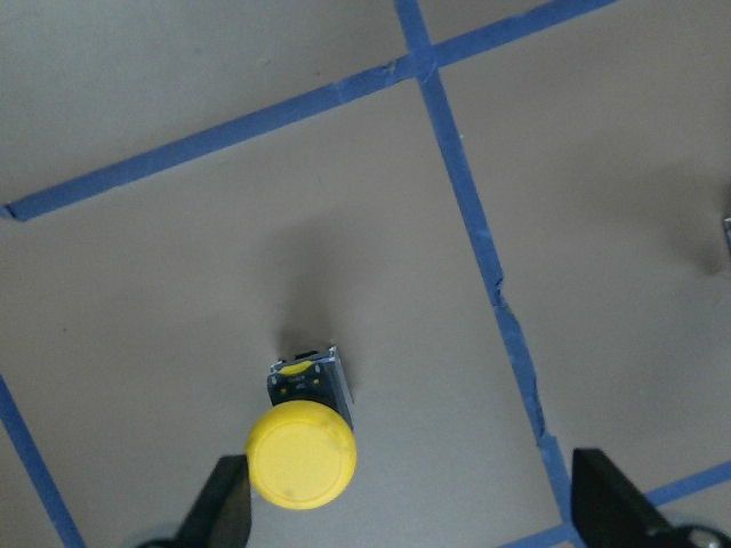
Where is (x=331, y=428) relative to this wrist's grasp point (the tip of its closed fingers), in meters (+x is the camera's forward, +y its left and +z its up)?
(0.025, 0.024, 0.004)

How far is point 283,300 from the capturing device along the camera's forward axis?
251 millimetres

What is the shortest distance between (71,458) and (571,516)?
23.6 cm

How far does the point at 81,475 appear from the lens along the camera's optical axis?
26.4 centimetres

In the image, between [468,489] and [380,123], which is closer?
[380,123]

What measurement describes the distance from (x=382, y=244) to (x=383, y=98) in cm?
6.5

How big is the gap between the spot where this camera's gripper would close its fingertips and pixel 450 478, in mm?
116

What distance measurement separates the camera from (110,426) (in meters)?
0.26

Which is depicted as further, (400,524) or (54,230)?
(400,524)

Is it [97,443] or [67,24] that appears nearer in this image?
[67,24]

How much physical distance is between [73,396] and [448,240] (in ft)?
0.64

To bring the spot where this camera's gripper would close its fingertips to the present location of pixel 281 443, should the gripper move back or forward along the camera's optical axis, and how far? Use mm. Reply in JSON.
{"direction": "forward", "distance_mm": 25}

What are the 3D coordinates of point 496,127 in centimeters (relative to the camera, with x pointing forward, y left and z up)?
(23.8, -5.8, 6.7)

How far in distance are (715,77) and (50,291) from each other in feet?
1.05

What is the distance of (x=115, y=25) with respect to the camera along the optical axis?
9.10 inches

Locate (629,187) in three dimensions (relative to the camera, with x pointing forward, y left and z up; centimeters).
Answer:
(24.2, -12.0, 4.0)

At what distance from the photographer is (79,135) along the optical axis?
23.9 centimetres

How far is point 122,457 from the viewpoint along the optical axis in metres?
0.26

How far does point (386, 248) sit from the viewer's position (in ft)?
0.81

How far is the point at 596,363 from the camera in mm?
255

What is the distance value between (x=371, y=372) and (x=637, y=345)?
0.13 meters

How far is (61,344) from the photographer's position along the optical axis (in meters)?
0.25

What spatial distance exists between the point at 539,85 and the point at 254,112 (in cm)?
12.8

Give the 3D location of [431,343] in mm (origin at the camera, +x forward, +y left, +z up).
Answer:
(254, -31, -32)

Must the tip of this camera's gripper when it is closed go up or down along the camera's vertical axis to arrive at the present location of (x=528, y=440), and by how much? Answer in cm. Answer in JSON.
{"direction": "down", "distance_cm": 2.3}
